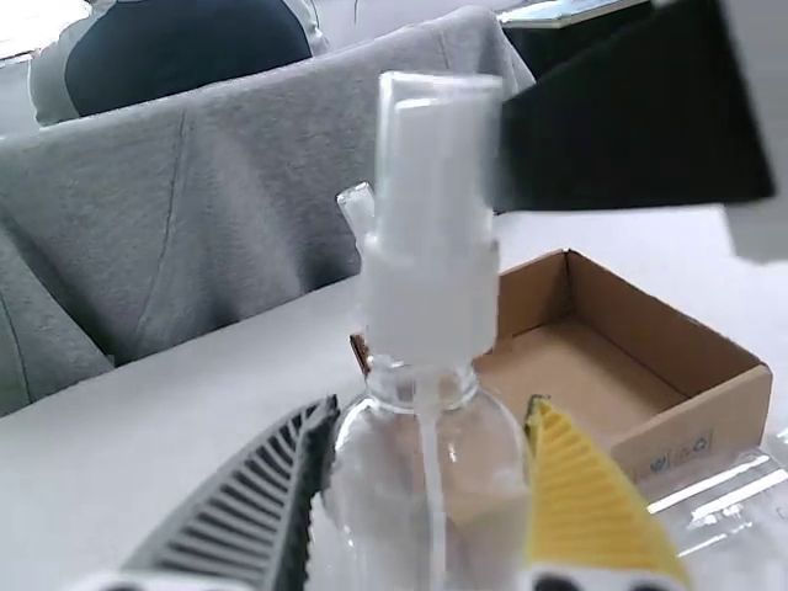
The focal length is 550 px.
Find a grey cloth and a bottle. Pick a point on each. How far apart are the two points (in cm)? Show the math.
Grey cloth: at (170, 218), depth ≈ 42.7 cm
Bottle: at (425, 489), depth ≈ 10.3 cm
Offset in the image plane ≈ 20.2 cm
Depth offset = 42.7 − 10.3 = 32.4 cm
Distance = √(offset in the image plane² + depth offset²) = √(20.2² + 32.4²) = 38.2 cm
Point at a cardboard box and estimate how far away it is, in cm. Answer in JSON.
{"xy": [660, 388], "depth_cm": 30.3}
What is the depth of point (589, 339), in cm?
35.1
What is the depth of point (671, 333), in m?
0.287
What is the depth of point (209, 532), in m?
0.083
